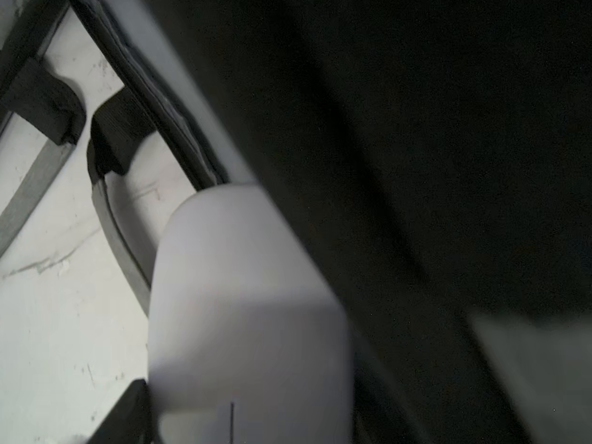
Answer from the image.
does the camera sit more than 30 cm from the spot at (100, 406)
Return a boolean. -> false
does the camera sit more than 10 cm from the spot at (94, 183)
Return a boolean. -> true
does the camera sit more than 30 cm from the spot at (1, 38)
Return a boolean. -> false
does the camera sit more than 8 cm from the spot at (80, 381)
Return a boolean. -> true
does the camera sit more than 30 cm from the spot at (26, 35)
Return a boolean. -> false
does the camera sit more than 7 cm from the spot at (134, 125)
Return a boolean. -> true
